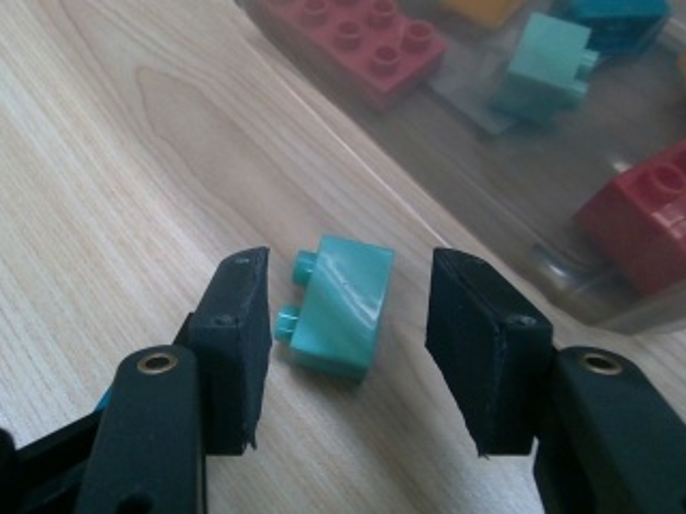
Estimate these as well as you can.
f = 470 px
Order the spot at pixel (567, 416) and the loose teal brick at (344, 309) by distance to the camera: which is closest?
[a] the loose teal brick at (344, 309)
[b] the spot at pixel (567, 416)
b
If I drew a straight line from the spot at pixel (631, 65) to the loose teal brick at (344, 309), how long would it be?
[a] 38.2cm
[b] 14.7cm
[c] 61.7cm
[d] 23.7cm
b
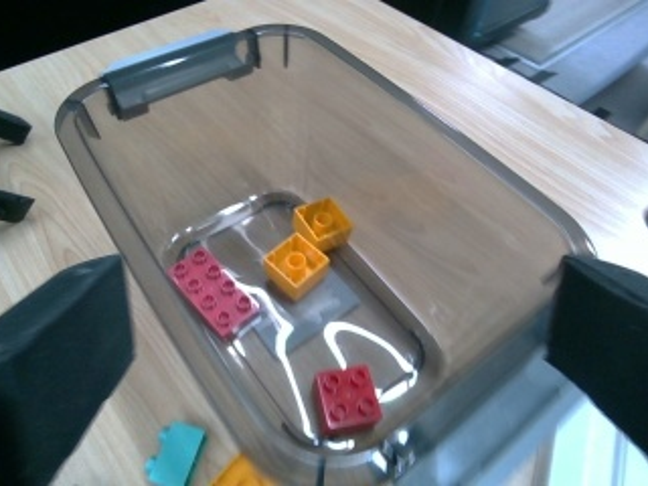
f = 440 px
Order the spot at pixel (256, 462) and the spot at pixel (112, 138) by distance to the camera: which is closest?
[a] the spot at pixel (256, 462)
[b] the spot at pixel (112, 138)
a
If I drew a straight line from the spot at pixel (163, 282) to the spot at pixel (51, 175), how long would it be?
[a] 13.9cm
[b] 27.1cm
b
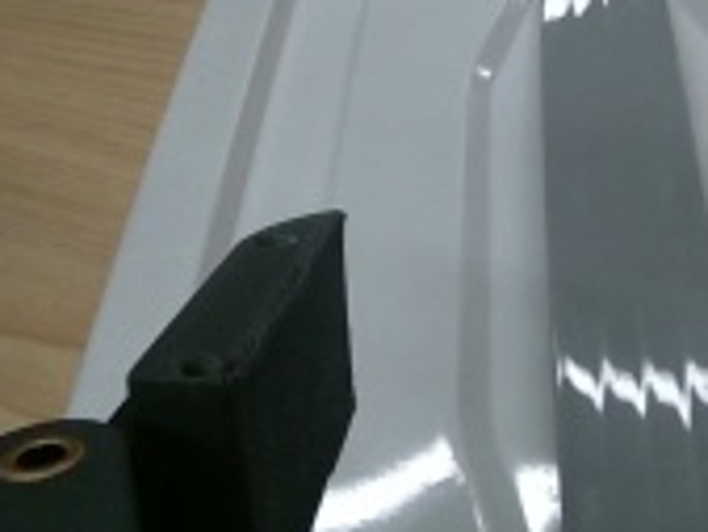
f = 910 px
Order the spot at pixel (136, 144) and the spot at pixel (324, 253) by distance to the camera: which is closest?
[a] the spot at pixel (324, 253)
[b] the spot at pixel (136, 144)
a
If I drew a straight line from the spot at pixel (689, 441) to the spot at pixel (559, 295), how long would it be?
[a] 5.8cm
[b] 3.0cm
b
